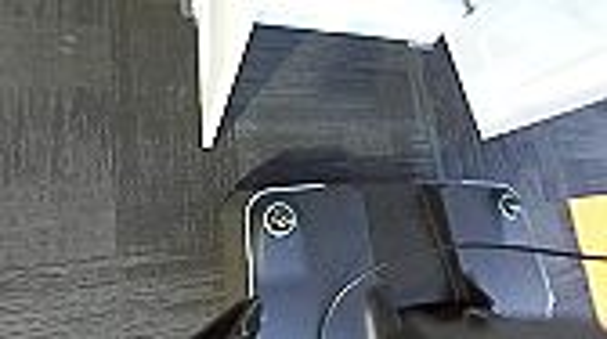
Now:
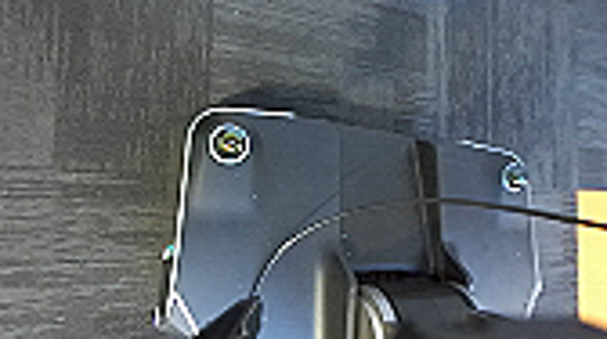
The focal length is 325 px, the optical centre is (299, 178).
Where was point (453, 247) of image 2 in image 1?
[472, 274]
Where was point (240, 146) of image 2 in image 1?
[288, 219]
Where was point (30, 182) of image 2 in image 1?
[99, 270]
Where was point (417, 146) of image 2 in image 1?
[424, 191]
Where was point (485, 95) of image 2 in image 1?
[470, 129]
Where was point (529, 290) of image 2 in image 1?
[544, 302]
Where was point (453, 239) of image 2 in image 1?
[471, 268]
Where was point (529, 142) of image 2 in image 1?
[515, 163]
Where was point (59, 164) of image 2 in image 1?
[121, 250]
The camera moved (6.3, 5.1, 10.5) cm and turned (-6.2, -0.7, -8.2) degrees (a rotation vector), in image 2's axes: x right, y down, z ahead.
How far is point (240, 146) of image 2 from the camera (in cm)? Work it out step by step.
Same point in image 1: (288, 219)
Lens distortion: small
Corrected for the turn = (288, 219) rotated by (6.2, 0.7, 8.2) degrees = (289, 182)
Parallax in x = 289 − 240 = 49 px
Pixels from centre = 289 − 299 = -10 px
Depth = (focal length × move right − pixels from centre × move ahead) ÷ parallax = (325 × 6.3 − (-10) × 10.5) ÷ 49 = (2047.5 − (-105)) ÷ 49 = 2152.5 ÷ 49 = 43.9 cm
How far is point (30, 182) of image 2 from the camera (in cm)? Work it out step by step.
Same point in image 1: (99, 270)
Lens distortion: small
Corrected for the turn = (99, 270) rotated by (6.2, 0.7, 8.2) degrees = (100, 204)
Parallax in x = 100 − 30 = 70 px
Pixels from centre = 100 − 299 = -199 px
Depth = (focal length × move right − pixels from centre × move ahead) ÷ parallax = (325 × 6.3 − (-199) × 10.5) ÷ 70 = (2047.5 − (-2089.5)) ÷ 70 = 4137 ÷ 70 = 59.1 cm
